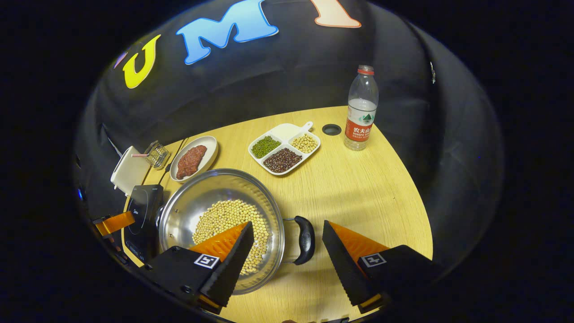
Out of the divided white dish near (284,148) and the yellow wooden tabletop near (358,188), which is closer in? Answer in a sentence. Comparing how far the divided white dish near (284,148) and the yellow wooden tabletop near (358,188) are from the camera, the nearer is the yellow wooden tabletop.
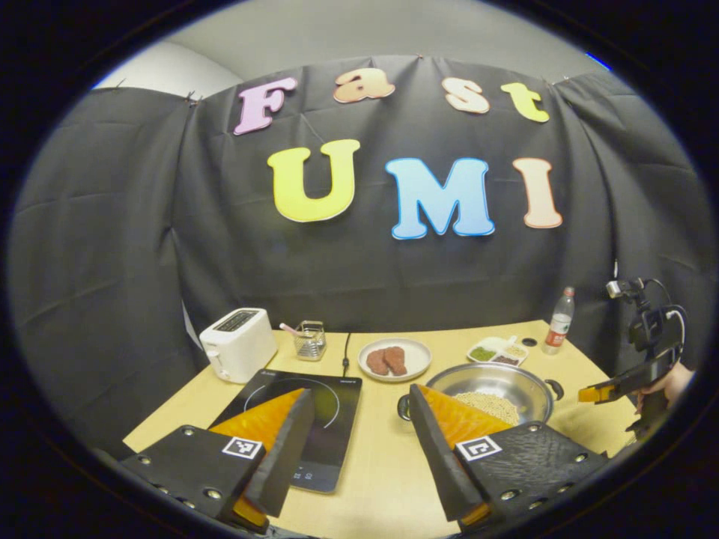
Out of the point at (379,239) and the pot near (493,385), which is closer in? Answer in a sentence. Comparing how far the point at (379,239) and the pot near (493,385) are from the camera, the nearer is the pot near (493,385).
